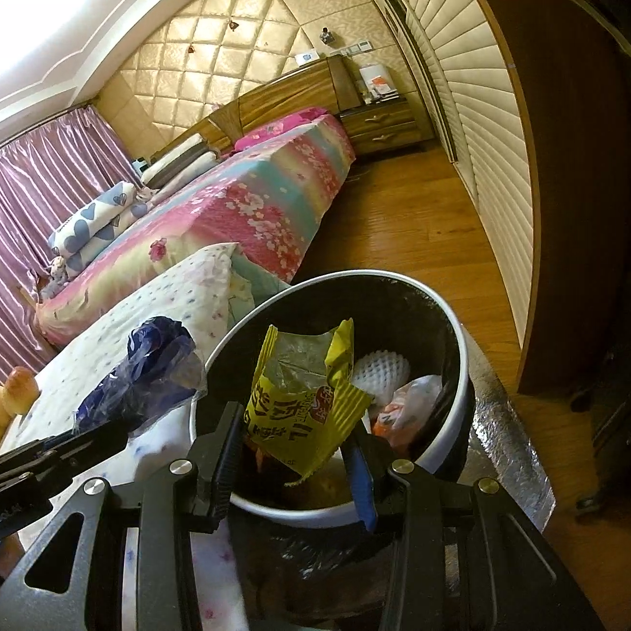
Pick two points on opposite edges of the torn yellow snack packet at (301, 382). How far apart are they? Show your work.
Physical size ≈ 4.7 cm
Edge pixels: (289, 333), (322, 464)
Apparent size = √((322 - 289)² + (464 - 333)²) = 135 px
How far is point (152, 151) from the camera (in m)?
2.392
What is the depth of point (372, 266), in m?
0.985
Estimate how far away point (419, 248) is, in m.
0.935
